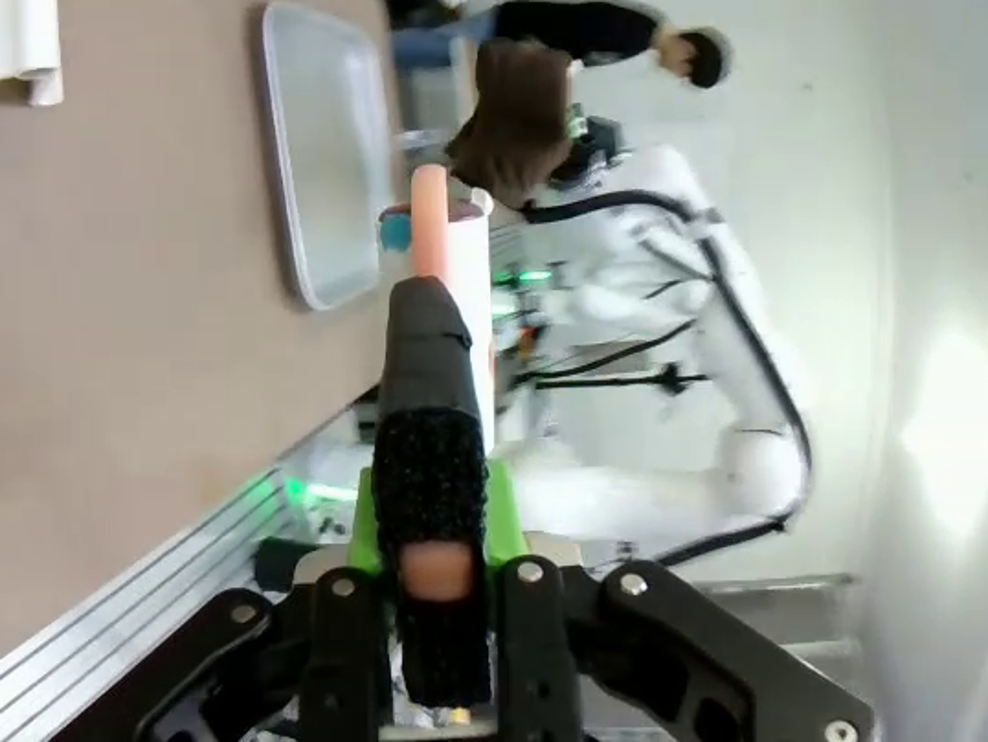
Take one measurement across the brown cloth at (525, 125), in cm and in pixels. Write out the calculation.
Actual size ≈ 9.4 cm
Opposite edges: (476, 110), (569, 140)
Apparent size = sqrt((569 - 476)^2 + (140 - 110)^2) = 98 px
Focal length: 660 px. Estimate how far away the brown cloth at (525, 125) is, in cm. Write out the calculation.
Depth = focal length * actual size / apparent size = 660 * 9.4 / 98 = 63.3 cm
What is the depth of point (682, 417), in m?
3.512
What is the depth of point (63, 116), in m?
0.424
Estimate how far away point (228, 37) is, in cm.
62.6
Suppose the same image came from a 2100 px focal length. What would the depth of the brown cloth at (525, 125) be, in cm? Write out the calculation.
Depth = focal length * actual size / apparent size = 2100 * 9.4 / 98 = 201.4 cm
